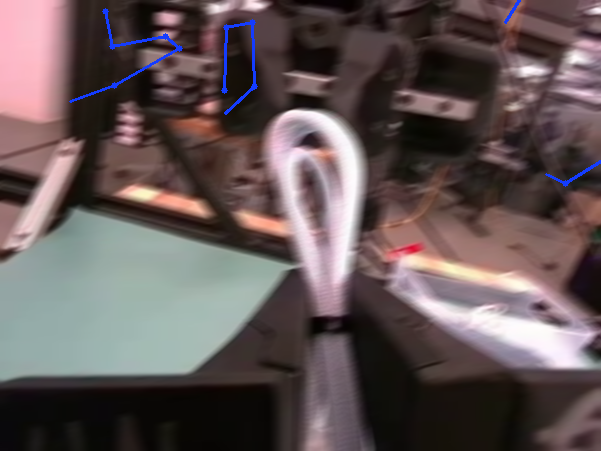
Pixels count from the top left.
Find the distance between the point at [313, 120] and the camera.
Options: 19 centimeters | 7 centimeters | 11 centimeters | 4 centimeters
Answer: 11 centimeters
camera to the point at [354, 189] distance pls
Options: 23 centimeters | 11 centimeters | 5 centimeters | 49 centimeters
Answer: 11 centimeters
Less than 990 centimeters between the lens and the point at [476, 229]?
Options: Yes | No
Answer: Yes
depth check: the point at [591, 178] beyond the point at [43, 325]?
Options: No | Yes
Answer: Yes
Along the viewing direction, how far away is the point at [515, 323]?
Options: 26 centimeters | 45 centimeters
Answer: 45 centimeters
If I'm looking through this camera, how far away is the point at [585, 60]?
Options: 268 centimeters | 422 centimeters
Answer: 422 centimeters
